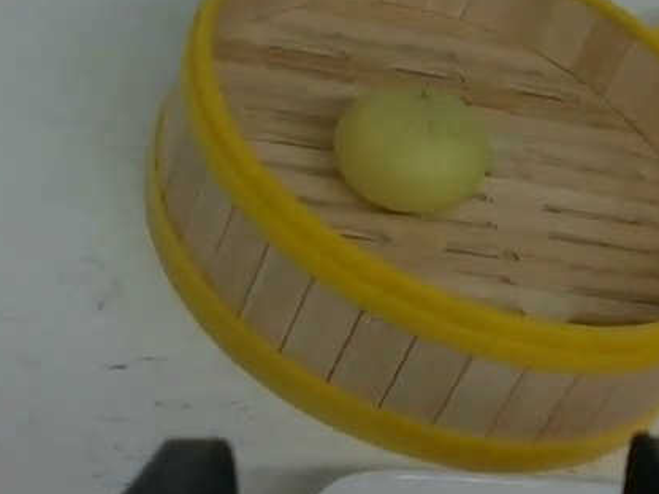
Q: distance between the spot at (289, 429) and the spot at (322, 385) (millimetres)? No need to be exact. Don't use digits.
Eighteen millimetres
Please tell me the depth of the spot at (520, 57) as seen from the camera. (in millimetres) No need to be exact. Don't use digits.
Six hundred four millimetres
How far back from the lens is the spot at (289, 429) (millimetres)? No need to be exact. Don't use digits.
Four hundred sixty-six millimetres
what is distance of the spot at (322, 385) to the camera
(in millimetres) No need to be exact. Don't use digits.
Four hundred sixty-four millimetres
Depth estimate for the spot at (21, 163), please. (in millimetres) No need to be exact. Don't use digits.
Five hundred seven millimetres
